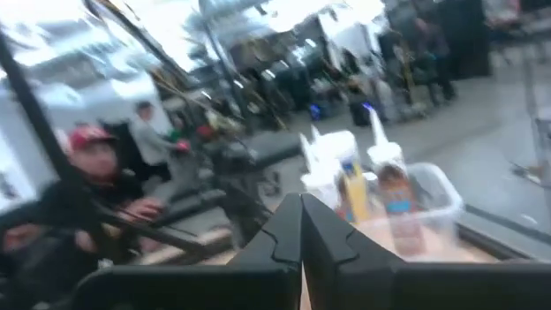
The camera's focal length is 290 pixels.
| distance between the spot at pixel (38, 102) and the spot at pixel (218, 103) (millimeters) | 4018 |
| farther one between the spot at pixel (451, 188) and the spot at pixel (218, 103) | spot at pixel (218, 103) |
| the spot at pixel (83, 120) distance from viewpoint (millimeters) | 4482 |
